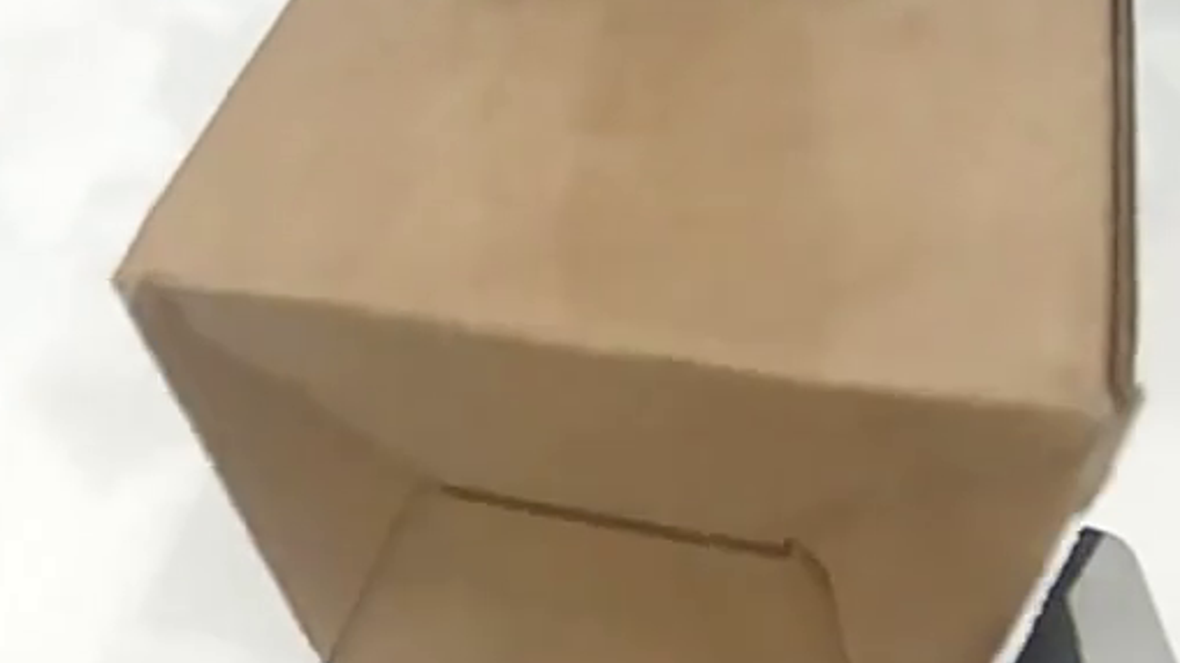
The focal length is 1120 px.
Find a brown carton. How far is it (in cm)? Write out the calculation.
Location: (652, 214)
Edges: (114, 278), (1136, 319)
Size in pixels = √((1136 - 114)² + (319 - 278)²) = 1023 px
Physical size ≈ 8.6 cm
Depth = focal length · physical size / size in pixels = 1120 · 8.6 / 1023 = 9.4 cm
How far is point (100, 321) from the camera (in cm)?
20.6
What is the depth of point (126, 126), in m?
0.238
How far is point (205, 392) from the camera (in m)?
0.113
